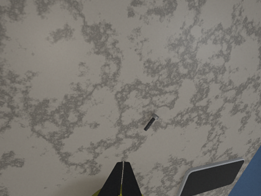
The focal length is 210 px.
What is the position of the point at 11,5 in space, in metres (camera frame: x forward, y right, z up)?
(0.158, -0.089, 0.070)

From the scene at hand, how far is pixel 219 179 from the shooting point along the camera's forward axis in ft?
1.37

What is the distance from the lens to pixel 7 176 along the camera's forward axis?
0.747 ft

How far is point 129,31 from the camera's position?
0.671 feet

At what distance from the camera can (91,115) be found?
0.767 ft

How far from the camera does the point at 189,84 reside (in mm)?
271

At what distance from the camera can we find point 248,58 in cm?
29.3

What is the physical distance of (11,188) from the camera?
9.36 inches

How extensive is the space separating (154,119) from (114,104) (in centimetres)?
5.9

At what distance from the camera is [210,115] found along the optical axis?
32.0 centimetres

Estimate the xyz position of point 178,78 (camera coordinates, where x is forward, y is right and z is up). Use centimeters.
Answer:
(25.8, 6.0, 2.5)

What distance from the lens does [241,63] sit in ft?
0.96

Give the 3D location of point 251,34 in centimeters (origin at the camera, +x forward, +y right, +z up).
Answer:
(27.4, 16.3, 8.5)
